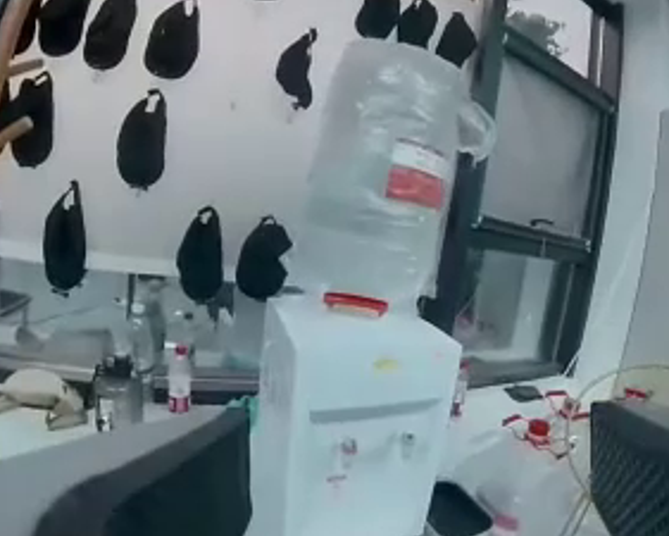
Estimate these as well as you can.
camera-to-pixel (634, 46) distance: 131 cm
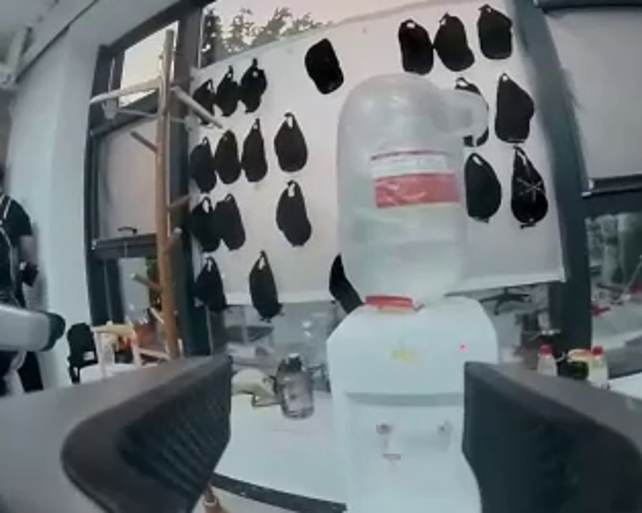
camera-to-pixel (465, 231) distance: 57 cm
